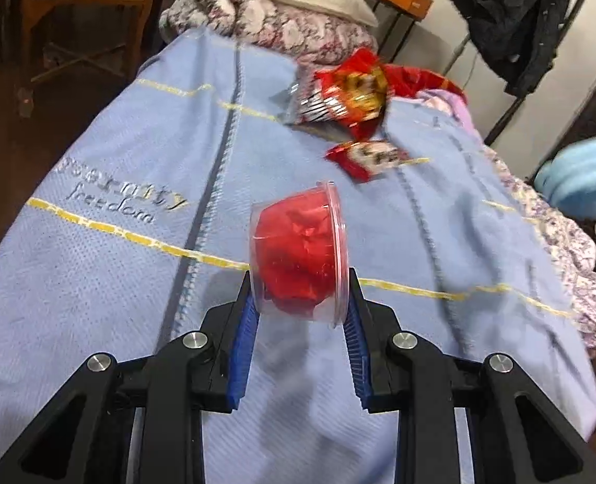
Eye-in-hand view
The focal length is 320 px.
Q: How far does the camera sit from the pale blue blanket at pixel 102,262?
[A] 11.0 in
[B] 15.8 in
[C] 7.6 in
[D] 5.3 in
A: [D]
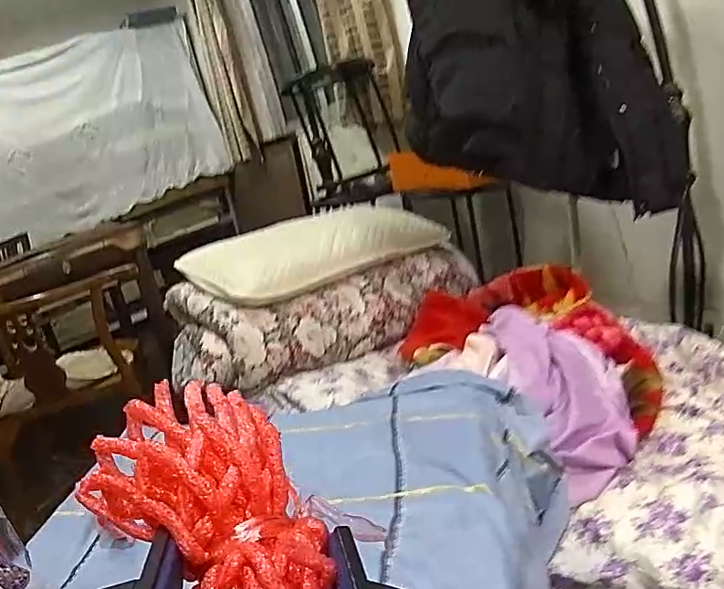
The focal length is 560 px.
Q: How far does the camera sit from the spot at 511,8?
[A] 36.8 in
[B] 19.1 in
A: [A]
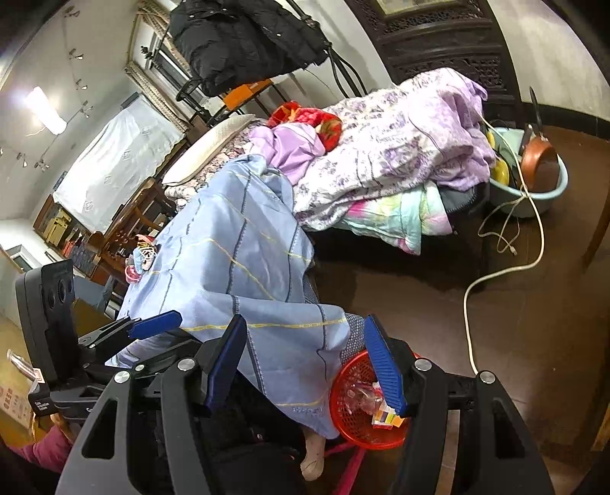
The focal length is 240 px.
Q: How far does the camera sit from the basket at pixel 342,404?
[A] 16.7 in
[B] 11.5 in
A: [A]
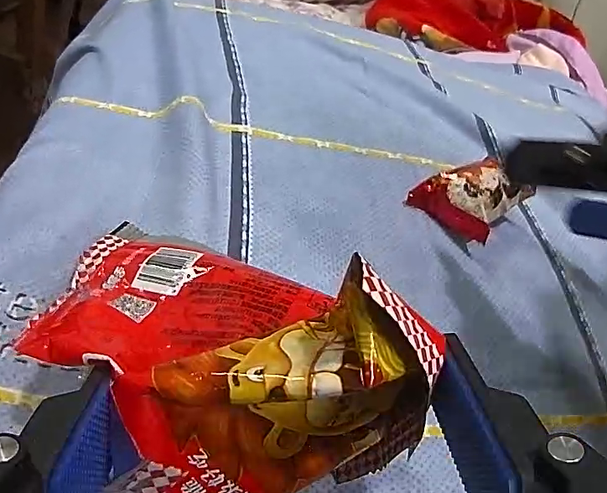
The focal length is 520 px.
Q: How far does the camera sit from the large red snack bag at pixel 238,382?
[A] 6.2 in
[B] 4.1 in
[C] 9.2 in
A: [B]
